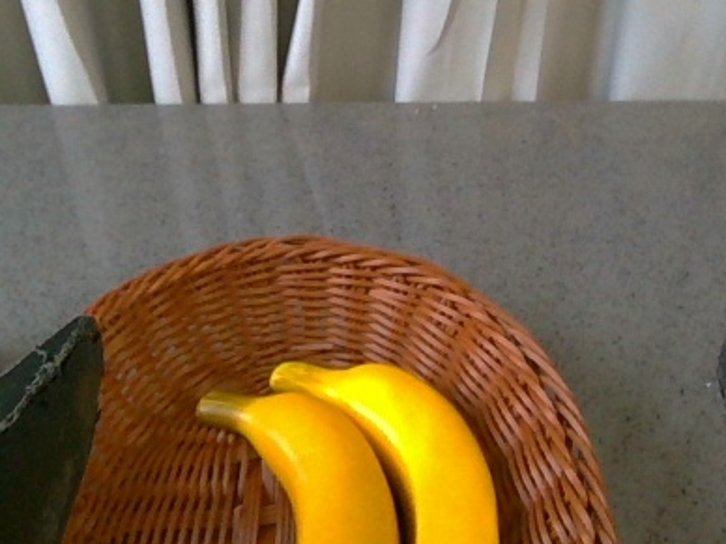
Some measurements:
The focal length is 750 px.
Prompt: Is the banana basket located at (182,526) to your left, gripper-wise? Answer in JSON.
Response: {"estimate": true}

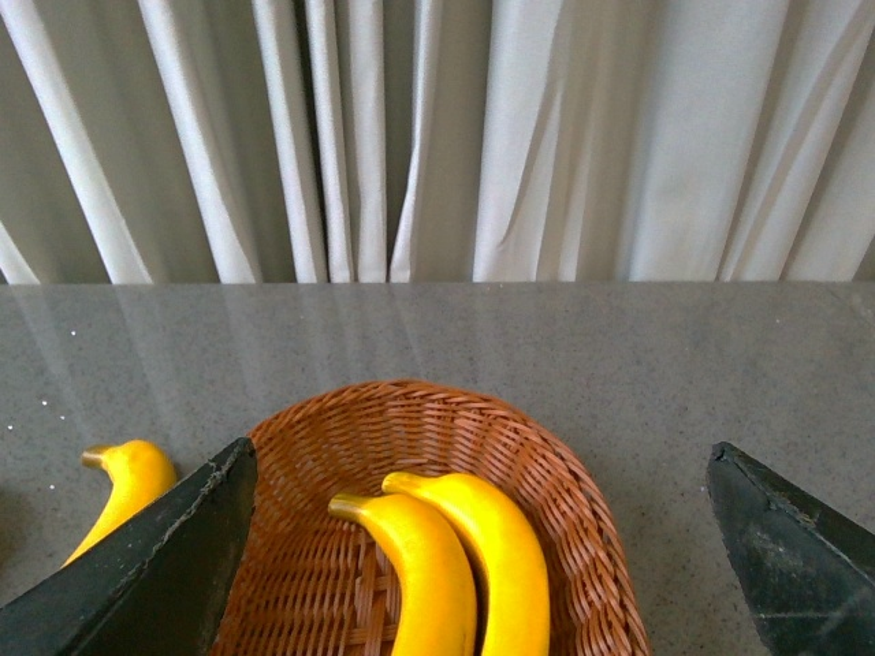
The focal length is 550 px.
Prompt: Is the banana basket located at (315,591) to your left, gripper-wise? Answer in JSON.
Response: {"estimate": true}

